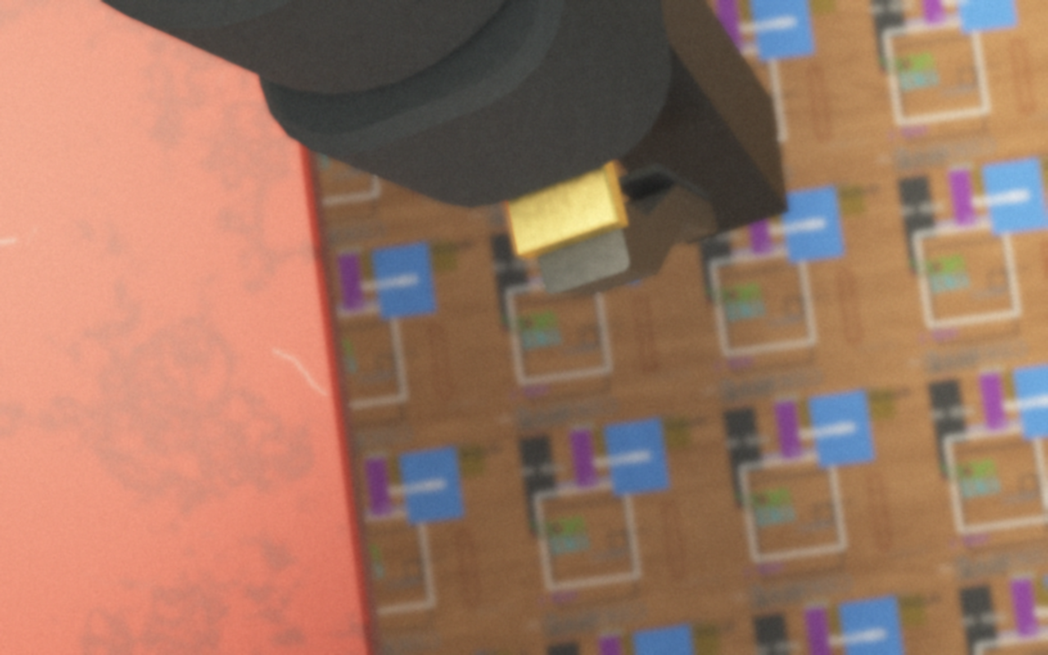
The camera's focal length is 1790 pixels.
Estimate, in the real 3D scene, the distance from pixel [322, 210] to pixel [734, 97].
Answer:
about 6.0 in
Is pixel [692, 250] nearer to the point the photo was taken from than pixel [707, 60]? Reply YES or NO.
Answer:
NO
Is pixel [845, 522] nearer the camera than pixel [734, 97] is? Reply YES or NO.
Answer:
NO
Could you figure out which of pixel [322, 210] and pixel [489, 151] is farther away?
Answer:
pixel [322, 210]
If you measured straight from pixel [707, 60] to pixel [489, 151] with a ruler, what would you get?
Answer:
about 4.5 in
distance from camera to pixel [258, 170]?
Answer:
about 19.6 in
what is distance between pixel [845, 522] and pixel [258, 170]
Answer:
about 35.1 in
